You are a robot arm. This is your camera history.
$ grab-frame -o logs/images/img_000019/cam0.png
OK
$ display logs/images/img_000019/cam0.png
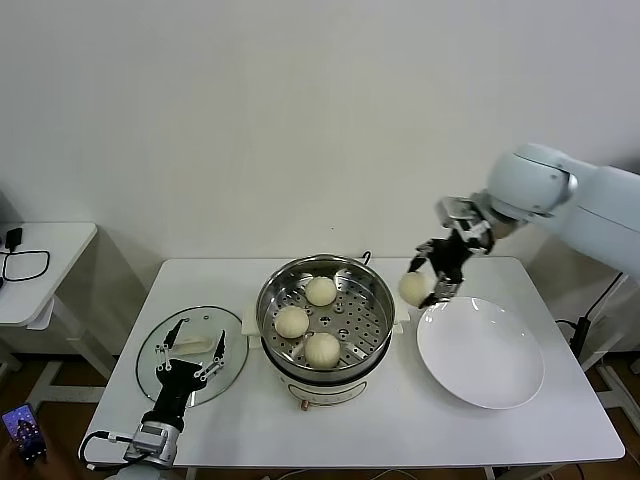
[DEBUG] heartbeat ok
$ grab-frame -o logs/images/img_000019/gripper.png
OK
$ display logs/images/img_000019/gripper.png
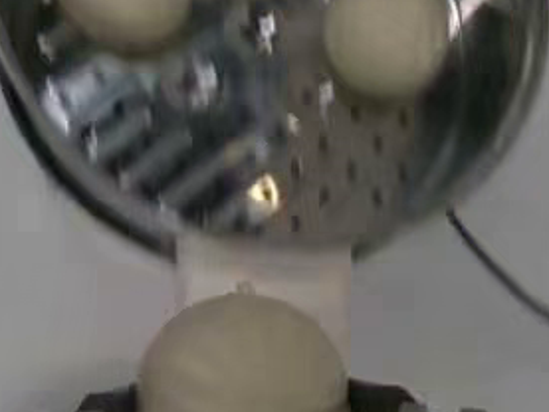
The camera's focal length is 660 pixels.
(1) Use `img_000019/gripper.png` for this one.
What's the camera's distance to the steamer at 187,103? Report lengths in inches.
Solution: 15.0 in.
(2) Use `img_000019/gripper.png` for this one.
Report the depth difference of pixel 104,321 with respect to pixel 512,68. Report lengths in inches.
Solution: 4.5 in.
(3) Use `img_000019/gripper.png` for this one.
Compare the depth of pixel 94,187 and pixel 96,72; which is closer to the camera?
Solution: Pixel 94,187.
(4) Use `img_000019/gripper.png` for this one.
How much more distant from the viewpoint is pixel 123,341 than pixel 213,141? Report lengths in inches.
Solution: 4.0 in.
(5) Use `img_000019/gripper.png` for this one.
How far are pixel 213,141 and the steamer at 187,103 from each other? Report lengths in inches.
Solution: 1.0 in.
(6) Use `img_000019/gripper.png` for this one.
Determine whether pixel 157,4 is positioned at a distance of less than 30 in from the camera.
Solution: Yes.
